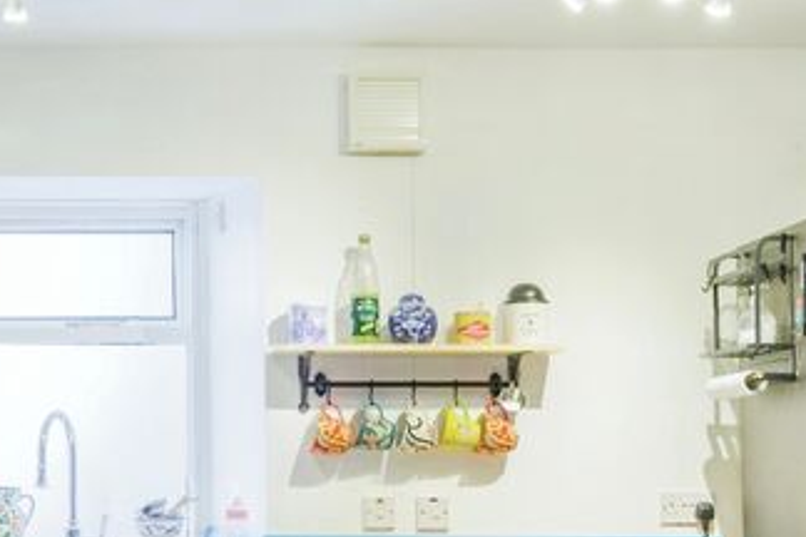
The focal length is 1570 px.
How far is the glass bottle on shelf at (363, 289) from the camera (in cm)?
419.1
